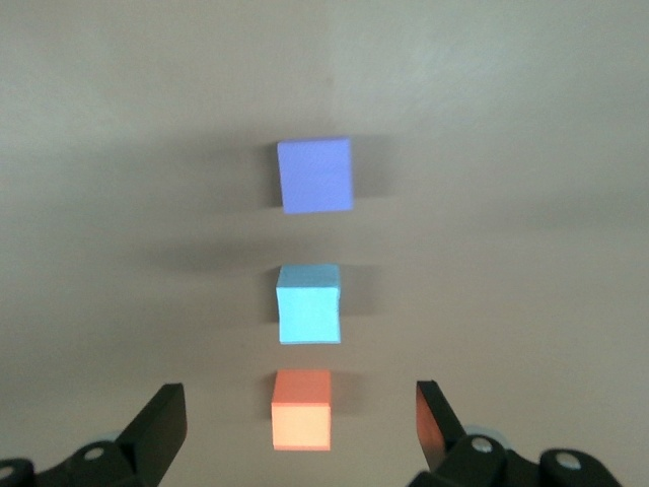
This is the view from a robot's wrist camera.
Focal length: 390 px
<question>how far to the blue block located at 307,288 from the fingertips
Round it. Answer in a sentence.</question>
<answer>It's 21 centimeters.</answer>
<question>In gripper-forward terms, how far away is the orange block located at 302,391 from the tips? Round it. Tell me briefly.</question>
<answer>About 26 centimeters along the axis.</answer>
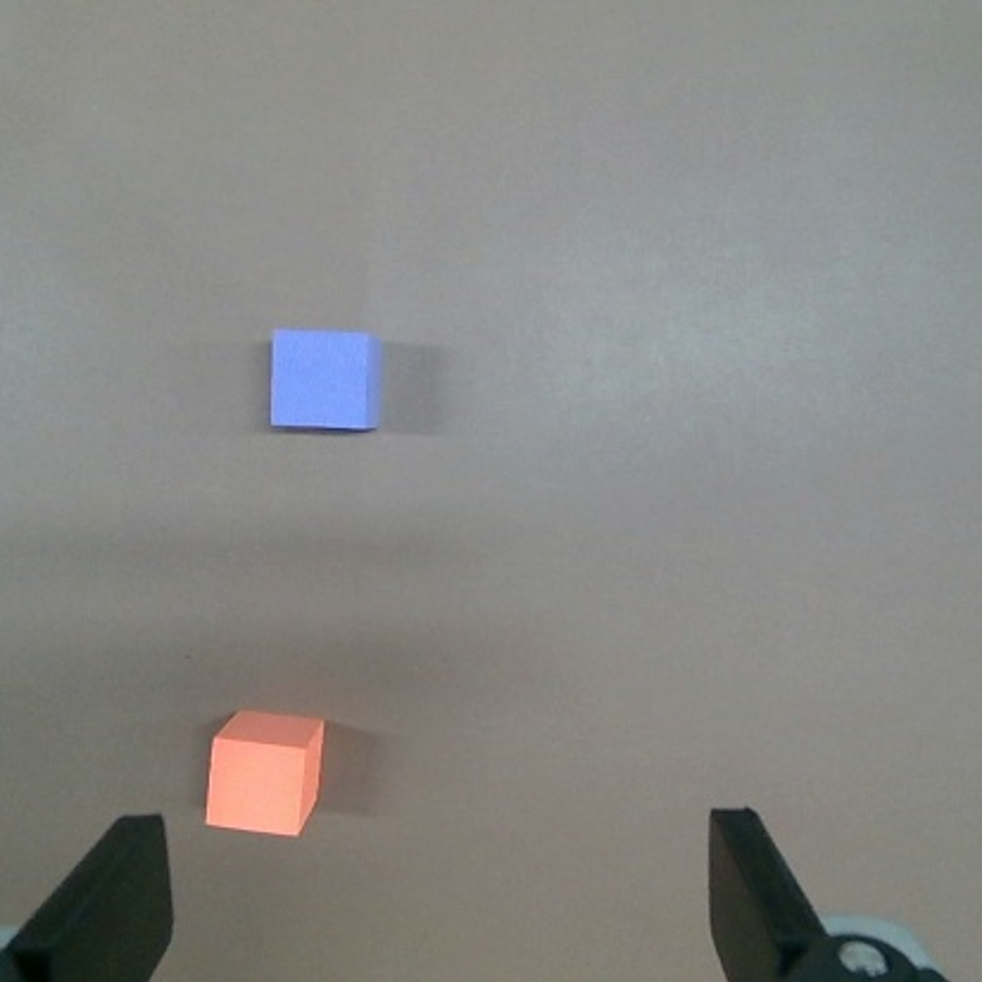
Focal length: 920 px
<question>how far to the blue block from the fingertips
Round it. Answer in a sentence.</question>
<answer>It's 44 centimeters.</answer>
